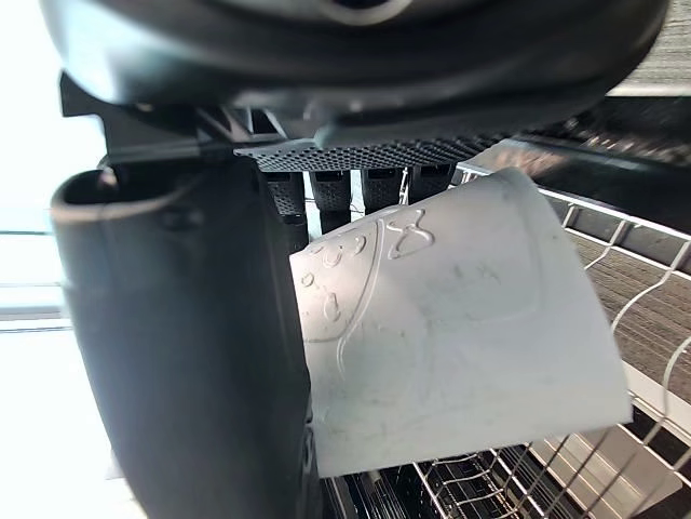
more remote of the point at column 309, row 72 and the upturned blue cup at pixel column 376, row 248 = No upturned blue cup in view
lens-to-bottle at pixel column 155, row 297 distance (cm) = No bottle in this image
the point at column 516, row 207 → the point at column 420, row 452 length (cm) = 6.0
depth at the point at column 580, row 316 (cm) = 6.8
